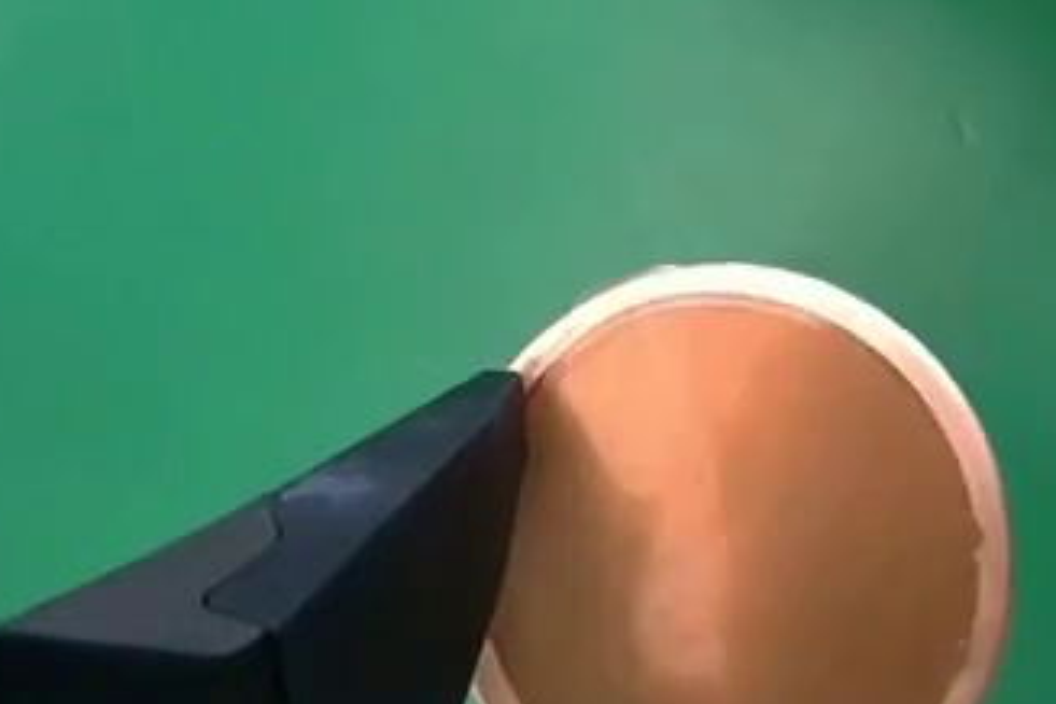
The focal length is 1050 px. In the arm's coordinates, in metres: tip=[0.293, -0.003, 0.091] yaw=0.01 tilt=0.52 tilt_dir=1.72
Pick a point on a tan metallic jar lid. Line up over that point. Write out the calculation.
Tan metallic jar lid: at (744, 531)
Going straight down, the gripper lands at: (780, 431)
Gap right in the picture ≈ -0.004 m
Gap up in the picture ≈ -0.010 m
Picture right, in the arm's axes = (cos(yaw), sin(yaw)) = (cos(0.01), sin(0.01)) = (1.000, 0.010)
Picture up, in the arm's axes = (-sin(yaw), cos(yaw)) = (-0.010, 1.000)
Move = gap right × picture right + gap up × picture up = -0.004 × (1.000, 0.010) + (-0.010) × (-0.010, 1.000) = (-0.004, -0.010) m
New position = tip + move = (0.293, -0.003) + (-0.004, -0.010) = (0.289, -0.013) m
Length of the move = √((-0.004)² + (-0.010)²) = 0.011 m
Lined up to begin with (within 0.02 m)? 0.011 < 0.02, so yes
